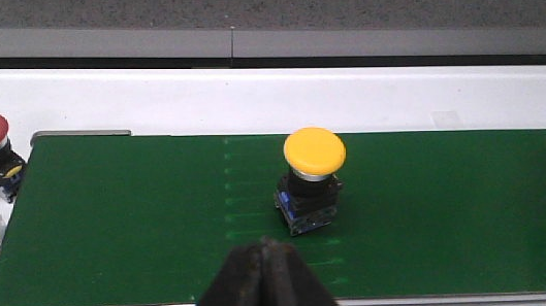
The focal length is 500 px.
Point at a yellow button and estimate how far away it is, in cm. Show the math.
Position in the image: (315, 151)
Opposite edges: (284, 150), (345, 150)
Span in pixels = 345 - 284 = 61 px
Real span: about 3.8 cm
Depth = focal length * real span / span in pixels = 500 * 3.8 / 61 = 31.1 cm
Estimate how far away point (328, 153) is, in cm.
31.5
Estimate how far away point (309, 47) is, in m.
0.570
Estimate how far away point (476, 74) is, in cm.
58.5
